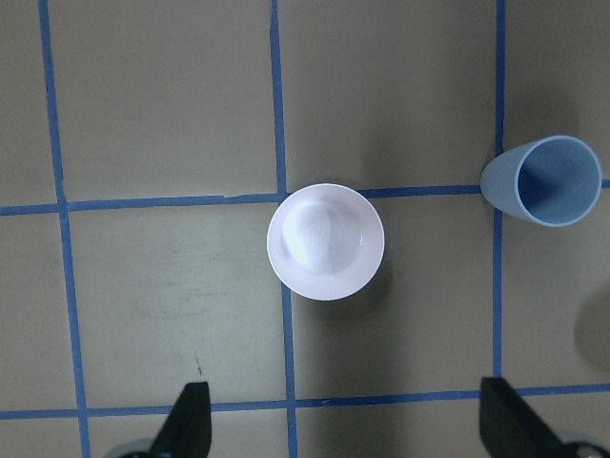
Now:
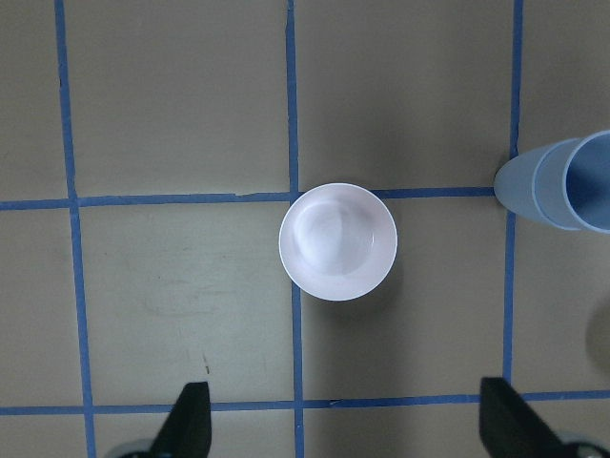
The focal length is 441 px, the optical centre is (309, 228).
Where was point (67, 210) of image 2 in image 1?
[56, 215]
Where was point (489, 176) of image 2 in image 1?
[475, 174]
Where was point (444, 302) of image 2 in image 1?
[433, 300]
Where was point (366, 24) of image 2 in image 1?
[350, 25]
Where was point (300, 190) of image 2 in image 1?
[288, 191]
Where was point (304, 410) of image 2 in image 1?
[297, 410]
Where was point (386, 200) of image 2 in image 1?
[373, 200]
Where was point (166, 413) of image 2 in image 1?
[162, 414]
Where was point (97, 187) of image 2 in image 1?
[86, 191]
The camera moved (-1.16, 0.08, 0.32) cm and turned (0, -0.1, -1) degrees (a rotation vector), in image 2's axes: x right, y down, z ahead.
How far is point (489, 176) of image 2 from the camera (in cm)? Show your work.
Same point in image 1: (475, 174)
Lens distortion: small
Corrected for the turn = (475, 174) rotated by (0, 0.1, 1) degrees = (477, 177)
Parallax in x = 477 - 489 = -12 px
Pixels from centre = 477 - 309 = 168 px
Depth = (focal length · move right - pixels from centre · move ahead) / parallax = (441 · (-1.16) - 168 · 0.32) / (-12) = (-511.56 - 53.76) / (-12) = -565.32 / (-12) = 47.1 cm
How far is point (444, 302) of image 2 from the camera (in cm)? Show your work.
Same point in image 1: (433, 300)
Lens distortion: small
Corrected for the turn = (433, 300) rotated by (0, 0.1, 1) degrees = (433, 302)
Parallax in x = 433 - 444 = -11 px
Pixels from centre = 433 - 309 = 124 px
Depth = (focal length · move right - pixels from centre · move ahead) / parallax = (441 · (-1.16) - 124 · 0.32) / (-11) = (-511.56 - 39.68) / (-11) = -551.24 / (-11) = 50.1 cm
